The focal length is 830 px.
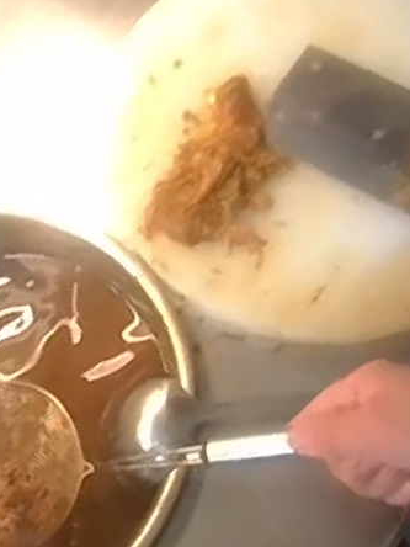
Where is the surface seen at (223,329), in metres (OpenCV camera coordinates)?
(0.015, 0.045, 0.652)

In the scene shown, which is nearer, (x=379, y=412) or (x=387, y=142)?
(x=379, y=412)

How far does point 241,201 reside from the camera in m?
0.671

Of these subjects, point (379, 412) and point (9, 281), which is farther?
point (9, 281)

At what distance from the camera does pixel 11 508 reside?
0.614 m

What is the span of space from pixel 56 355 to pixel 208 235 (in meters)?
0.175

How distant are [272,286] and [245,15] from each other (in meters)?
0.245

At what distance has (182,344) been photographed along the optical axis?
653 mm

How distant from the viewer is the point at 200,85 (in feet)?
2.369

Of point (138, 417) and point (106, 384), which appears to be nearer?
point (138, 417)

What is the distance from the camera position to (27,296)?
0.736 m

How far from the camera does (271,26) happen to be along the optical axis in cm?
72.4

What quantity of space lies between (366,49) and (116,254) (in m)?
0.276

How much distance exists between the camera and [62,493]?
61.3cm

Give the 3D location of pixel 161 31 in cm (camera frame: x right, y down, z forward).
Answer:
(-3.7, -20.7, 72.2)

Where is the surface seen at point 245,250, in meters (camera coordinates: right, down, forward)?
(0.032, -0.018, 0.654)

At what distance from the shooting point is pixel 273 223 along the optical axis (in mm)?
667

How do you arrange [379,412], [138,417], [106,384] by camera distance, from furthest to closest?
[106,384] > [138,417] > [379,412]

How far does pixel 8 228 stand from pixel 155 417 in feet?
0.713

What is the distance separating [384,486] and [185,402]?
0.195 meters

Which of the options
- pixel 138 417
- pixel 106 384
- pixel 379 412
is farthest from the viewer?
pixel 106 384

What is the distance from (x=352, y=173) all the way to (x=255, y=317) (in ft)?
0.474

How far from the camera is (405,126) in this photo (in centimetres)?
67.6
